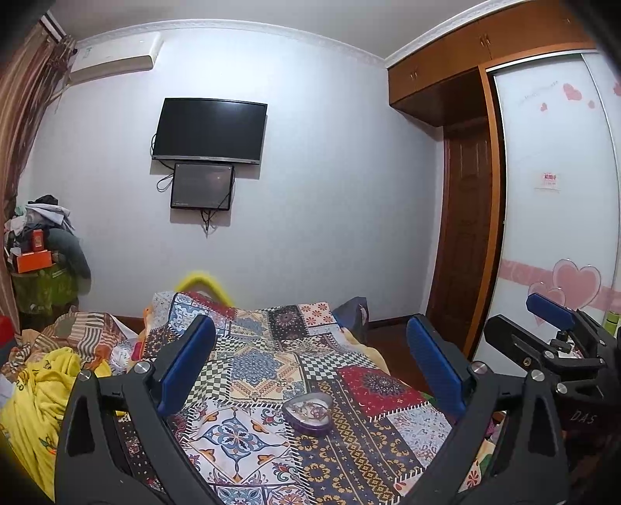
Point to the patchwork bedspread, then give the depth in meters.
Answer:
(252, 365), 0.504 meters

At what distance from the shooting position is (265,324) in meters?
0.92

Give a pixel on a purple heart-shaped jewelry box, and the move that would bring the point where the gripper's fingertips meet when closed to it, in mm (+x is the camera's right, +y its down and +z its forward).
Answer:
(307, 417), offset (-6, 265, 224)

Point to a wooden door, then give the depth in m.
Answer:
[466,233], 1.728 m

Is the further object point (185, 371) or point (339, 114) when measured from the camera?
point (339, 114)

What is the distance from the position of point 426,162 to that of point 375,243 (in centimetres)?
96.7

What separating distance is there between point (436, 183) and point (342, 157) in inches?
41.82

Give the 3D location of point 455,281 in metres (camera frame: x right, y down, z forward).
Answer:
(1.266, 0.268, 1.815)

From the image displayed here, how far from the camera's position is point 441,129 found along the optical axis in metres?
1.90

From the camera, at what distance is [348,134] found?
1655mm

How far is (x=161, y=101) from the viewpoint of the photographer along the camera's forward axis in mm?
1147

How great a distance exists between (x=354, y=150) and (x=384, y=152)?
0.951ft

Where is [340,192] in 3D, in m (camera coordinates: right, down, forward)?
(0.208, -0.423, 1.704)

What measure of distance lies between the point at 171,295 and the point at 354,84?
1.95m

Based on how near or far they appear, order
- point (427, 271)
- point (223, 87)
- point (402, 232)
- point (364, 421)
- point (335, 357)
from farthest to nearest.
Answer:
1. point (427, 271)
2. point (402, 232)
3. point (223, 87)
4. point (335, 357)
5. point (364, 421)

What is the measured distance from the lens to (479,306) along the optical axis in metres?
1.02

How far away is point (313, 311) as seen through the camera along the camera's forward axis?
3.230 feet

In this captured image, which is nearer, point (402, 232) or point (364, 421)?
point (364, 421)

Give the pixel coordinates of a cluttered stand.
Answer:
(39, 268)

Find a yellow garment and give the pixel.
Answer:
(35, 392)

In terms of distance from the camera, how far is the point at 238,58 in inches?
49.84

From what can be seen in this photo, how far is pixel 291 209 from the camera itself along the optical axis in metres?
1.60
